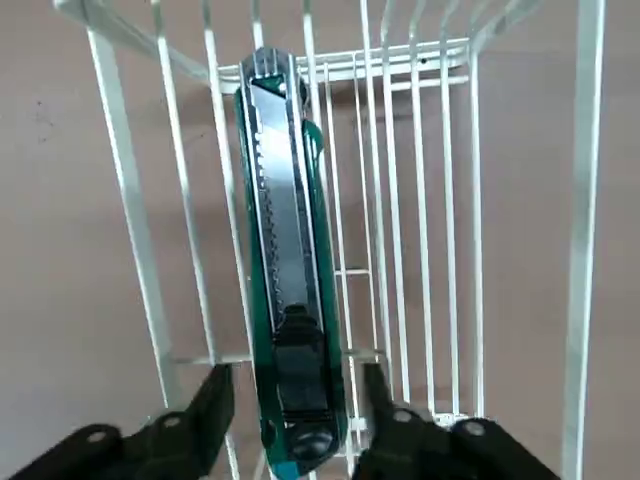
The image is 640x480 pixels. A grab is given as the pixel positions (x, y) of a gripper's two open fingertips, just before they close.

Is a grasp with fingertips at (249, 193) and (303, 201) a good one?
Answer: No

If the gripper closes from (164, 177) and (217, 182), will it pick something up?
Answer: Yes

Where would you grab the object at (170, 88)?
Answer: [[169, 178], [215, 184]]

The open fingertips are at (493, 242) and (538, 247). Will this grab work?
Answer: No

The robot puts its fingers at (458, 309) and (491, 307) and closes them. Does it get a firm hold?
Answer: Yes

